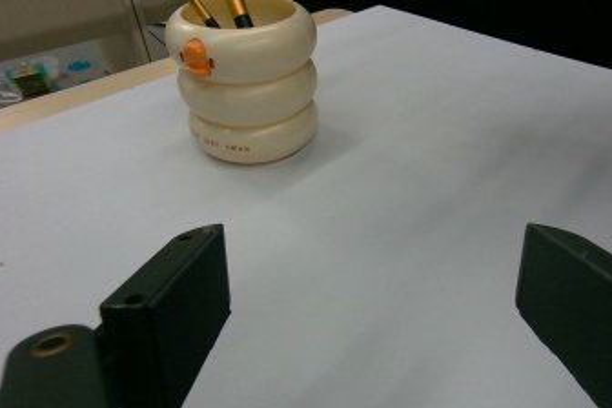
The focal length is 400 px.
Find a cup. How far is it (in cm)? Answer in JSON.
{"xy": [246, 77], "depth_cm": 24.9}
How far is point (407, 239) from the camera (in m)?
0.252
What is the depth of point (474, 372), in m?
0.189
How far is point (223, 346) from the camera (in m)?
0.196
